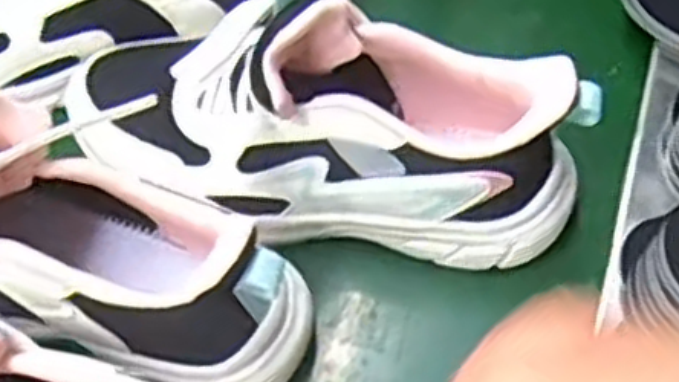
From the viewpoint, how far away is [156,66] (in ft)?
1.710

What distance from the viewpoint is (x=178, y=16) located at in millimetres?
524

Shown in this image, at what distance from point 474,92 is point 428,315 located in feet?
0.374

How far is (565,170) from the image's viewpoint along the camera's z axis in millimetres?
484

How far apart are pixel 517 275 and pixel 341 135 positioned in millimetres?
122

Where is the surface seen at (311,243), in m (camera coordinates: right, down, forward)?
(-0.015, 0.027, 0.507)

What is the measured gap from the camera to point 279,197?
0.486 meters

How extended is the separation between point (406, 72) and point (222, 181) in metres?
0.105

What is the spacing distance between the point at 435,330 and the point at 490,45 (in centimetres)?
18.3

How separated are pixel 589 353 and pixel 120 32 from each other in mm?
345

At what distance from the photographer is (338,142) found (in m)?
0.450

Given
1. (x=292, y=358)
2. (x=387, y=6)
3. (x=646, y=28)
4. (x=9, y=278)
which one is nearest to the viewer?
(x=9, y=278)

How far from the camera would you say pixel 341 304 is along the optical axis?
497 mm

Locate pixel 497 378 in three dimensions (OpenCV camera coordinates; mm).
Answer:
(45, 54, 279)

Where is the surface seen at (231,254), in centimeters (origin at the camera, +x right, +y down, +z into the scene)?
(-4.4, 2.6, 40.0)

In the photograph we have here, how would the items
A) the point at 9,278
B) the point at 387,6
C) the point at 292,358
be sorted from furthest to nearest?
the point at 387,6
the point at 292,358
the point at 9,278

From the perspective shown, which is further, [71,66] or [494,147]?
[71,66]

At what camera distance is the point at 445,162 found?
1.454 ft

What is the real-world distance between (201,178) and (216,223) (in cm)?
7.0

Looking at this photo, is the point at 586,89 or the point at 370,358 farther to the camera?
the point at 370,358

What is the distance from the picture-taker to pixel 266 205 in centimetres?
49.1

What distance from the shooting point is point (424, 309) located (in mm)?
494

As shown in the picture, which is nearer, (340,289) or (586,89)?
(586,89)
